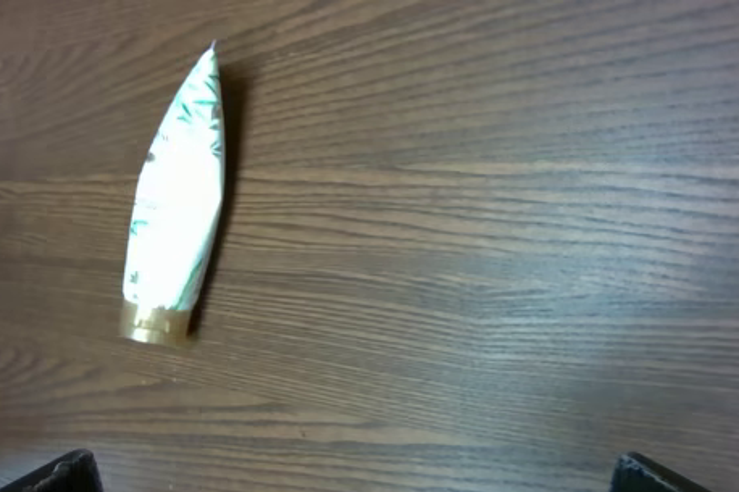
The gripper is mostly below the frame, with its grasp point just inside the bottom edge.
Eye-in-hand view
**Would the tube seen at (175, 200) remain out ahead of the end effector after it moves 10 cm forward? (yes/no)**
Yes

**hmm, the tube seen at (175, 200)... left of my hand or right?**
Easy: left.

